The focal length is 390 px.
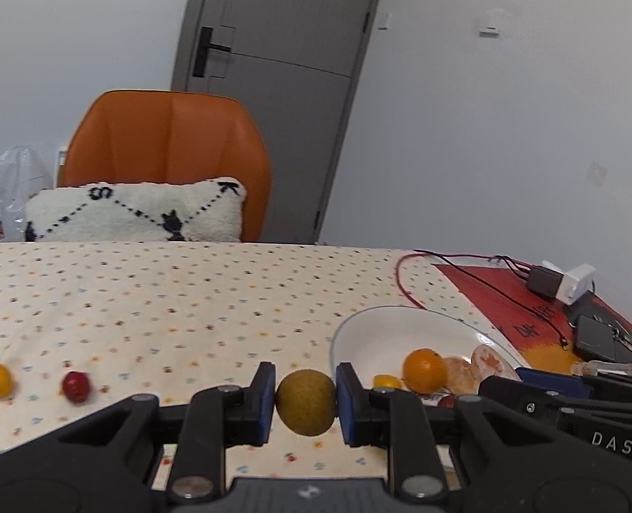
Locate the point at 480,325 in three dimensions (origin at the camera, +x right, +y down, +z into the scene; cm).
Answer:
(21.6, 8.8, 47.6)

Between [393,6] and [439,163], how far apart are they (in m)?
0.869

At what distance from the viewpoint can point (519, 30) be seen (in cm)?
94.0

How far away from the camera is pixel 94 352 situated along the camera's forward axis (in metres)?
0.291

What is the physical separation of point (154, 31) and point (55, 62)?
0.471 m

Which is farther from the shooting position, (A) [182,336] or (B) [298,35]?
(B) [298,35]

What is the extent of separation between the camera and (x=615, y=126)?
700 mm

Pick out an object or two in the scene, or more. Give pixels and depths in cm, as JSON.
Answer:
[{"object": "fluffy white pillow", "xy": [135, 211], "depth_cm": 71.8}]

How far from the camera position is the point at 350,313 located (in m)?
0.436

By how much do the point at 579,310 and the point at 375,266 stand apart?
16.96 inches

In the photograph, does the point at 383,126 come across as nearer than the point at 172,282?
No

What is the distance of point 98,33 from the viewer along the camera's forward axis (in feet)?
4.284

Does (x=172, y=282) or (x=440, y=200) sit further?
(x=440, y=200)

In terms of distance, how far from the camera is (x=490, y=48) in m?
1.061

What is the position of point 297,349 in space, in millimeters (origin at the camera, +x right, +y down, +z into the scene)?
(-17, 87, 363)

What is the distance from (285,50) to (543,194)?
1.311 metres

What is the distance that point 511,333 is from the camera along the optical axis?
1.600 ft

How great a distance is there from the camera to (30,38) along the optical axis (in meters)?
1.174
